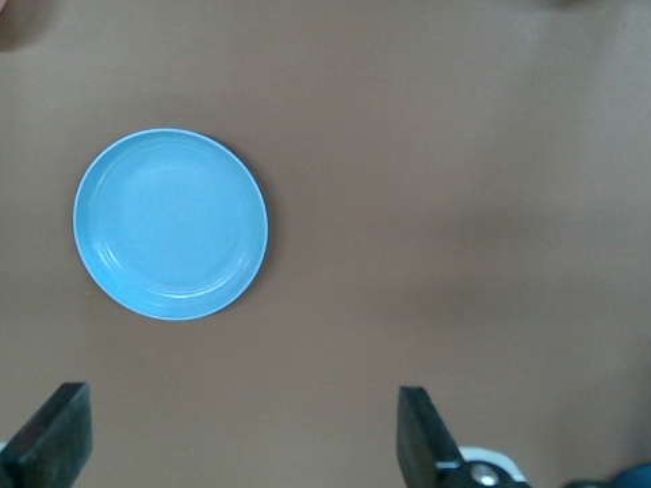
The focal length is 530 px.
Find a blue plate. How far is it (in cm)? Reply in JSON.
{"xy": [169, 218], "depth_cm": 55.0}
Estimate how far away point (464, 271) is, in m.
0.550
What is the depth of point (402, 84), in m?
0.517
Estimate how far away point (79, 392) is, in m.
0.144
